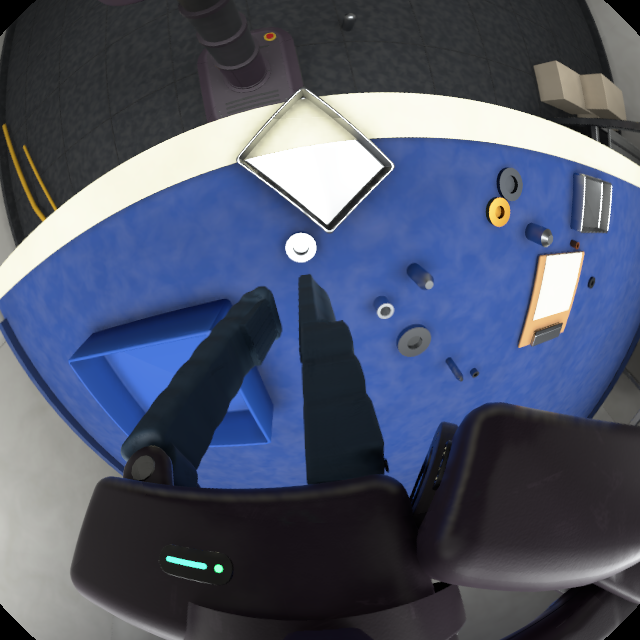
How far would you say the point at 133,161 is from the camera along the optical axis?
0.855 feet

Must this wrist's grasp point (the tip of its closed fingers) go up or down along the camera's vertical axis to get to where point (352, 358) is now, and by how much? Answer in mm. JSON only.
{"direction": "down", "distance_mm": 31}

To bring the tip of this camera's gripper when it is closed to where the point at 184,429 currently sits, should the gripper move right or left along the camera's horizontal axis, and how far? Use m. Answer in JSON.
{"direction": "left", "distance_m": 0.044}

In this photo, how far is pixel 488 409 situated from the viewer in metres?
0.042

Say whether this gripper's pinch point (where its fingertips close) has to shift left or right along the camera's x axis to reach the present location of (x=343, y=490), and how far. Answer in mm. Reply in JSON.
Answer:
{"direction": "right", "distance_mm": 19}

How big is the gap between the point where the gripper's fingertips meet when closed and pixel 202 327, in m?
0.197

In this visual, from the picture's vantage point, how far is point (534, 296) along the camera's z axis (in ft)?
1.398

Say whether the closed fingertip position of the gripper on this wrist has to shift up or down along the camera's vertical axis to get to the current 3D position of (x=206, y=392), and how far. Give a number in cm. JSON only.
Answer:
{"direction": "down", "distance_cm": 5.1}

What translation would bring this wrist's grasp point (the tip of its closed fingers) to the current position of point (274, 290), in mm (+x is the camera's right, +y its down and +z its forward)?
(-58, -30, 206)

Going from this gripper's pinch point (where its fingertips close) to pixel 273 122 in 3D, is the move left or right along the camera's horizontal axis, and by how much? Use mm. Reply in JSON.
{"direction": "left", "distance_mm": 45}

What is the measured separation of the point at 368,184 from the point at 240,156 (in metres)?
0.174

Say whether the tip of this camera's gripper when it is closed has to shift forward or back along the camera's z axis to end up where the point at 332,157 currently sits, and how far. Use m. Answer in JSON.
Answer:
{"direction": "forward", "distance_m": 0.105}

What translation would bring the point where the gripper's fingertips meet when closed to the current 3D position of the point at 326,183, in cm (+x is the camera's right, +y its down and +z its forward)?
(2.2, -16.9, 12.4)

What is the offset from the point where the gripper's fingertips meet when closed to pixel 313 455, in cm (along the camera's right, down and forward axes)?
(1.2, 5.3, -13.0)

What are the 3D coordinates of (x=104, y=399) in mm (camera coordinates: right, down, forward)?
(-465, 171, 401)

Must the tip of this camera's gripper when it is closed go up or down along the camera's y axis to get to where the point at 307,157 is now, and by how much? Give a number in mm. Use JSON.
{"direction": "up", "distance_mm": 199}

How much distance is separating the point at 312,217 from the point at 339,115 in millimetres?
140

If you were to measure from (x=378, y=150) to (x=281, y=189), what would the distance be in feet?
0.453

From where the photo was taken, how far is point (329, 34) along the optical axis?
691 millimetres

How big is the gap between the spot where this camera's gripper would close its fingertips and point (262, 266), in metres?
0.208
